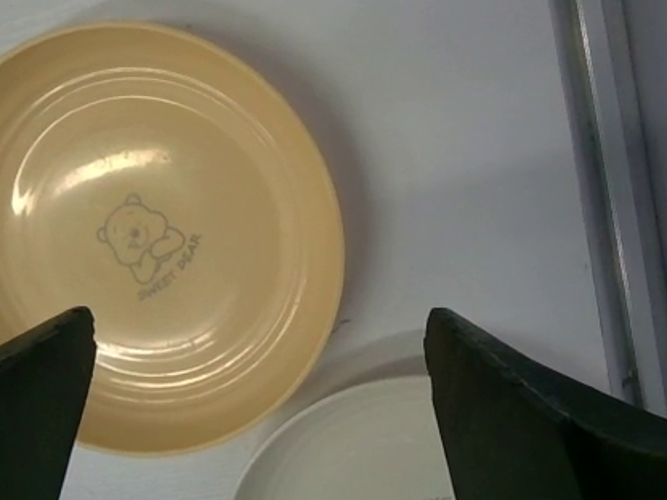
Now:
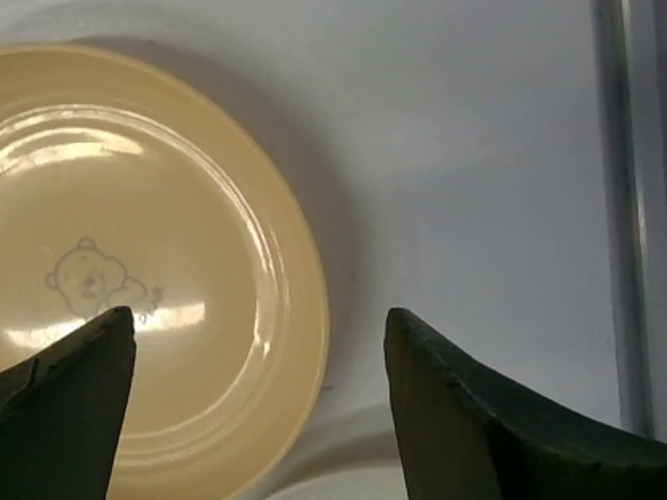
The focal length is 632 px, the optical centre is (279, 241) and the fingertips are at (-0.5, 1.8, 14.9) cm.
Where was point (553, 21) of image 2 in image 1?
out of view
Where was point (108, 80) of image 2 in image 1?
[158, 55]
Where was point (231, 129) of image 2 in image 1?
[264, 87]
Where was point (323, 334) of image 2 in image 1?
[339, 273]
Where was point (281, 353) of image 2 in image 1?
[302, 291]
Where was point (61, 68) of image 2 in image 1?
[119, 45]
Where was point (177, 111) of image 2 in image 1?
[218, 78]
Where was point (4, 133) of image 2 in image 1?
[65, 105]
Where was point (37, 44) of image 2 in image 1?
[98, 22]
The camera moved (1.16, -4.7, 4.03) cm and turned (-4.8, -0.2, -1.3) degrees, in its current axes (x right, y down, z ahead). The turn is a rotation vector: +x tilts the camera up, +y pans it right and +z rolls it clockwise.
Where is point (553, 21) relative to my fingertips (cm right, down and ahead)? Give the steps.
Match in image 1: out of view, so can't triangulate
Depth by eye ~ 21.2 cm
Right of the camera ~ 9.3 cm
Down from the camera ~ -7.5 cm
From the fingertips = (right, down, depth) - fingertips = (9.3, -7.5, 21.2) - (-0.5, 1.8, 14.9) = (9.8, -9.3, 6.3) cm
Is that point where the fingertips would close? no
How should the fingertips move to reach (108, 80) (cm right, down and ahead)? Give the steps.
Match in image 1: (158, 55)
Lens distortion: small
Corrected for the turn = (158, 55) rotated by (4.8, 0.2, 1.3) degrees = (162, -7)
Parallax in y = -7 - 80 = -87 px
Pixels from centre = -7 - 241 = -248 px
Depth = (focal length * move down - pixels from centre * move ahead) / parallax = (632 * (-4.7) - (-248) * 4.03) / (-87) = (-2970.4 - (-999.44)) / (-87) = -1970.96 / (-87) = 22.7 cm
Right of the camera = (x - centre x) * depth / focal length = (108 - 279) * 22.7 / 632 = -6.1 cm
Down from the camera = (y - centre y) * depth / focal length = (80 - 241) * 22.7 / 632 = -5.8 cm
From the fingertips = (right, down, depth) - fingertips = (-6.1, -5.8, 22.7) - (-0.5, 1.8, 14.9) = (-5.6, -7.6, 7.8) cm
Is that point where the fingertips would close? no
